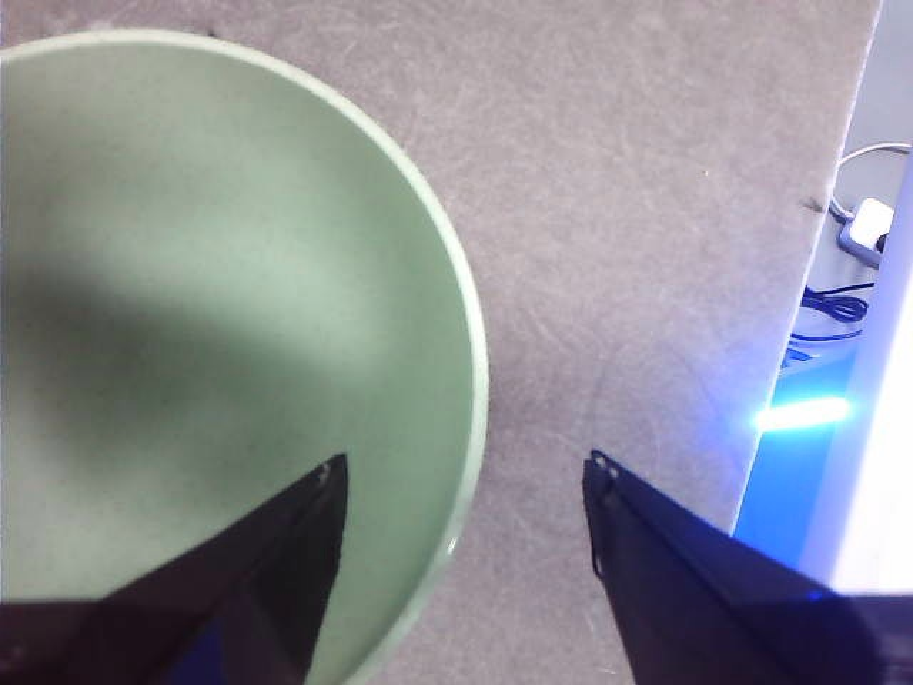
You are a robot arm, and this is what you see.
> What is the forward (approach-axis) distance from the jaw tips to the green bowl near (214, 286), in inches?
3.9
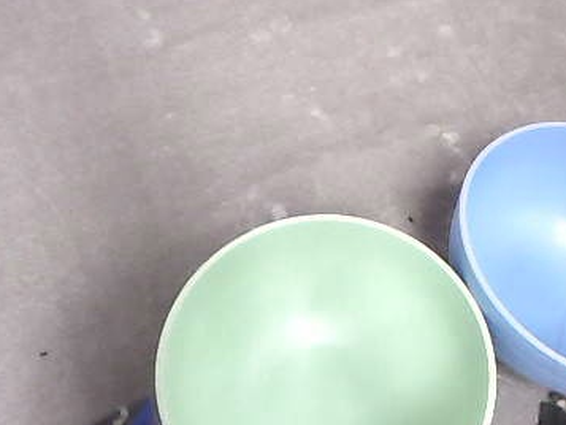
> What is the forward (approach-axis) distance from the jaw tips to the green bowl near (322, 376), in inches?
9.4
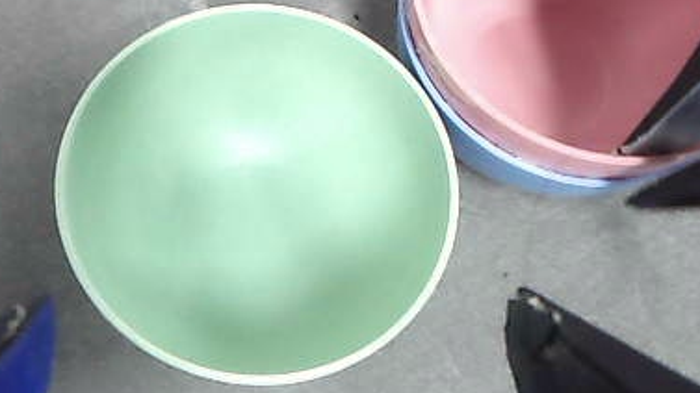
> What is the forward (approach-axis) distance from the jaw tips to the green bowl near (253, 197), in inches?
9.7
